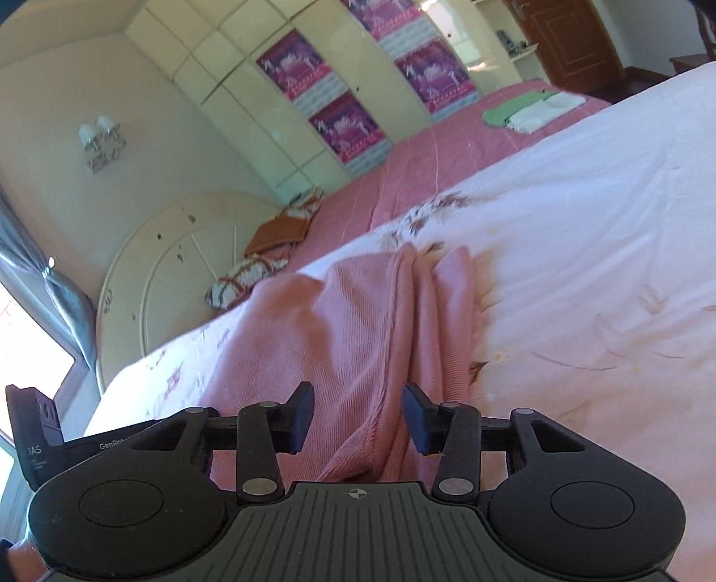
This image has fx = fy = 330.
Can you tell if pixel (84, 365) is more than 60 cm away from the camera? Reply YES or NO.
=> YES
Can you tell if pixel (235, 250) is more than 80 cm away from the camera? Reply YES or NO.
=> YES
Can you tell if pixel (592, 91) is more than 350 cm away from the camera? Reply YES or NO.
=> NO
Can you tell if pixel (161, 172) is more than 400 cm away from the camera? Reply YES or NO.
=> NO
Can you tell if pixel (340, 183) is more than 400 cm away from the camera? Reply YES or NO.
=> NO
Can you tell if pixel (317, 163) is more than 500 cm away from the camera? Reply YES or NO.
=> NO
